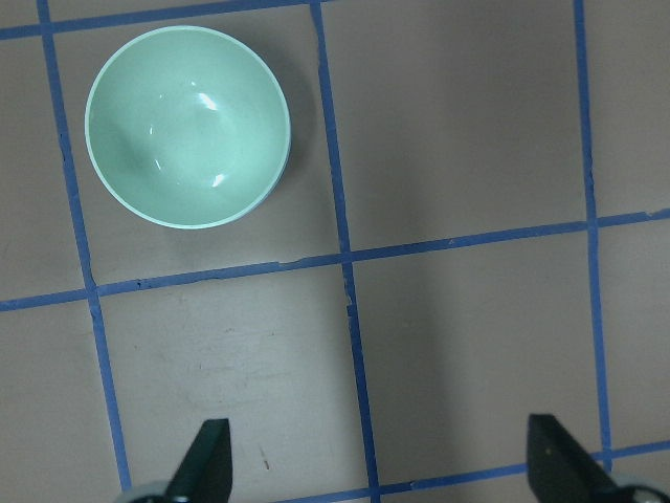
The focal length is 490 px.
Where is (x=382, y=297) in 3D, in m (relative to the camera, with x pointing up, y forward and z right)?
(-0.042, 0.469, 0.043)

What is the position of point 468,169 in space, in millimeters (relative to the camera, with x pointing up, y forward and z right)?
(80, 460, 124)

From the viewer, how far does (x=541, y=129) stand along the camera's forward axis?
1.503ft

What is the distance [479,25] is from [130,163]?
0.335m

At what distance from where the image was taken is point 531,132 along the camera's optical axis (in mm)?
458

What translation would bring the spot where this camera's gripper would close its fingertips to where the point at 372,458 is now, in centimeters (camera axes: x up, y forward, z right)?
(-14.7, 32.3, 2.2)

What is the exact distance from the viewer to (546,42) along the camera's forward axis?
450 mm

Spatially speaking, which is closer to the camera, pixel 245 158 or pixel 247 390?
pixel 245 158

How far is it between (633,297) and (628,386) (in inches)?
3.58

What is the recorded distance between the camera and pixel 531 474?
142 mm

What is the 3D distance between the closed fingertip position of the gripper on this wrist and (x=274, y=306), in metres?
0.314

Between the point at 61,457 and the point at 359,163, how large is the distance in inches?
15.95

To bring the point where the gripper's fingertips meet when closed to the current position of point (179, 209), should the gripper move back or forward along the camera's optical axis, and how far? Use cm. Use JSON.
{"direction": "forward", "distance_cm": 24.4}

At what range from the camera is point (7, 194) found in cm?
44.5

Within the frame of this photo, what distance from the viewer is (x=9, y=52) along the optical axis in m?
0.432

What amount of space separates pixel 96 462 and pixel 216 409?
5.05 inches

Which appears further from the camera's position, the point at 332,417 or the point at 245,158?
the point at 332,417

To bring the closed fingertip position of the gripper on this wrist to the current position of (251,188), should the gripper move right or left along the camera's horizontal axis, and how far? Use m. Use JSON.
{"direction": "left", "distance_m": 0.086}

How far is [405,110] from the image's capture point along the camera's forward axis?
45.2 centimetres

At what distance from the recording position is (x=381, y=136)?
0.454 metres

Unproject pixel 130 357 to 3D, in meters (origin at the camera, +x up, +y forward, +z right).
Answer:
(-0.100, 0.465, -0.199)

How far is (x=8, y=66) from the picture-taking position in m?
0.433

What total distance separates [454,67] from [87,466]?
0.520 m

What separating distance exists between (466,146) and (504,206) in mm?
68
